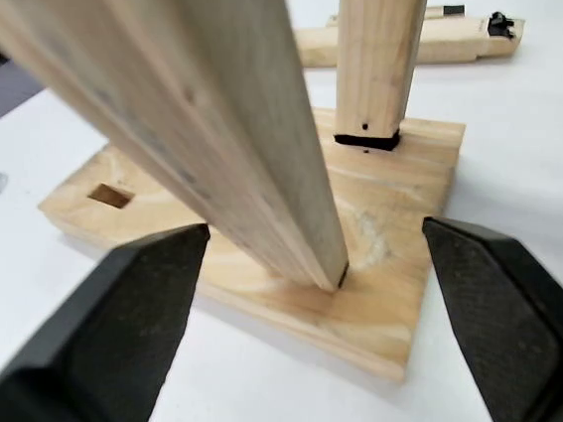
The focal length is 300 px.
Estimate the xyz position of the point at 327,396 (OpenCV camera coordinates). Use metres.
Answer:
(0.020, 0.081, 0.129)

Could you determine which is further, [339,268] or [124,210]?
[124,210]

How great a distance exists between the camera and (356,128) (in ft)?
0.612

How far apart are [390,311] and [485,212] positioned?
101 millimetres

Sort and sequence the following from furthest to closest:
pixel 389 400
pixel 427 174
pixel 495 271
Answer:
1. pixel 427 174
2. pixel 389 400
3. pixel 495 271

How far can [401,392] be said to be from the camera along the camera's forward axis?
0.124 m

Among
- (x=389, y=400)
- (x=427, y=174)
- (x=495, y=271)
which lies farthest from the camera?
(x=427, y=174)

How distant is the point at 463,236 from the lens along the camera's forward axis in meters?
0.072

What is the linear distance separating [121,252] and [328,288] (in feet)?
0.288

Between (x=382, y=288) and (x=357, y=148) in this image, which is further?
(x=357, y=148)

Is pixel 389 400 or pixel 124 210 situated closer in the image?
pixel 389 400

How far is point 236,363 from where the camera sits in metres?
0.147

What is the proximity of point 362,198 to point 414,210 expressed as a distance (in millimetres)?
28

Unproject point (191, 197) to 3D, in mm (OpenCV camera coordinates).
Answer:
(-26, -4, 90)

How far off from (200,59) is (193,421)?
150 millimetres

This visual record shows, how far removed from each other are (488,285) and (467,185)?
0.153 m

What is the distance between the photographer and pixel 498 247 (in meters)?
0.063

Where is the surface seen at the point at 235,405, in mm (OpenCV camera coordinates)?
(-21, 89, 136)

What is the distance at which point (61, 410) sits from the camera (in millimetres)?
46

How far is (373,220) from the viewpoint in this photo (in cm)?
15.5

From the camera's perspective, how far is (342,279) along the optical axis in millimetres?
135

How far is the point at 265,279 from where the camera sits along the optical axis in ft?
0.474

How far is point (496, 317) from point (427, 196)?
109mm
